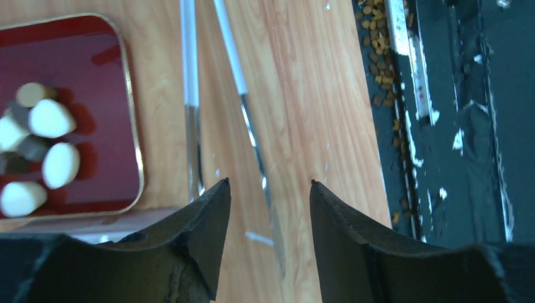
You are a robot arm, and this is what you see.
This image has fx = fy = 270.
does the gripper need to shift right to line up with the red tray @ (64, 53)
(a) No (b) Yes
a

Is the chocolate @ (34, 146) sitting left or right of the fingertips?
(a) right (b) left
b

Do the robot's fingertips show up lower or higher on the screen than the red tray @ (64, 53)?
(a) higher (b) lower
b

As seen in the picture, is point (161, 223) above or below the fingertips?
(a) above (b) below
b

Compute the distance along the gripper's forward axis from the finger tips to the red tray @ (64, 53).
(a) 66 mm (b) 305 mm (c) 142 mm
c

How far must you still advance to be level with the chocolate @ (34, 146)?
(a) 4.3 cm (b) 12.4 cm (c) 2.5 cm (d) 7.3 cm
d

